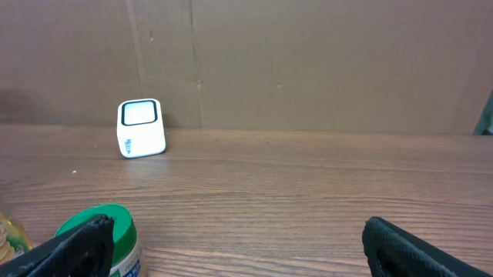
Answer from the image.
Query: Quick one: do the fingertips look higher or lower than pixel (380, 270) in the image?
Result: higher
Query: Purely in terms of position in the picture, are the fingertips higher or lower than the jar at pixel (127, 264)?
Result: higher
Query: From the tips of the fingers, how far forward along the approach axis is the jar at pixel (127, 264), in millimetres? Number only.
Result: 88
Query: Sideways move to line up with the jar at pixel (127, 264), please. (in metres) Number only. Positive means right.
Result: -0.109
